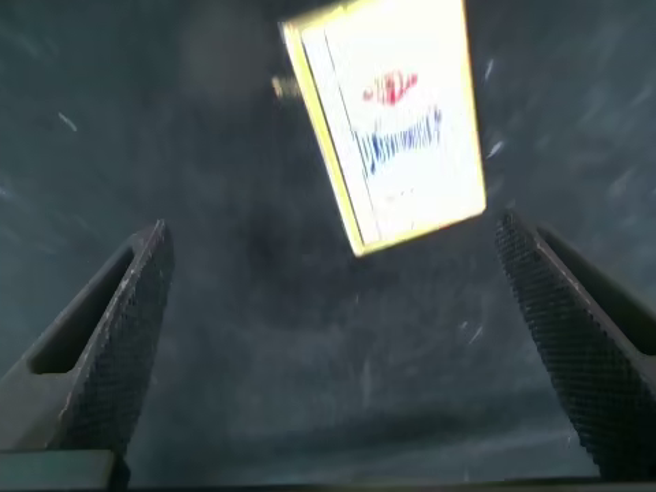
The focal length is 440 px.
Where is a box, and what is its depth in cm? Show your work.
Location: (397, 116)
Endpoints: (317, 139), (473, 93)
Size in pixels = √((473 − 317)² + (139 − 93)²) = 163 px
Physical size ≈ 6.1 cm
Distance from the camera = focal length × physical size / size in pixels = 440 × 6.1 / 163 = 16.5 cm
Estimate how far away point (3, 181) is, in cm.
17.4
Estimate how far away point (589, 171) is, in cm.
21.1
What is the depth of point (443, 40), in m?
0.155
